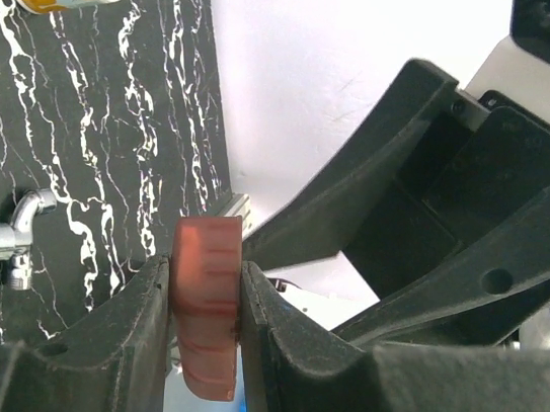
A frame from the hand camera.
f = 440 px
Need the farther of the spot at pixel x=176, y=190 and the spot at pixel x=373, y=231 from the camera. The spot at pixel x=176, y=190.
the camera and the spot at pixel x=422, y=184 more than 300 mm apart? No.
Need depth of the spot at pixel x=111, y=121 from the camera. (in mm) 443 mm.
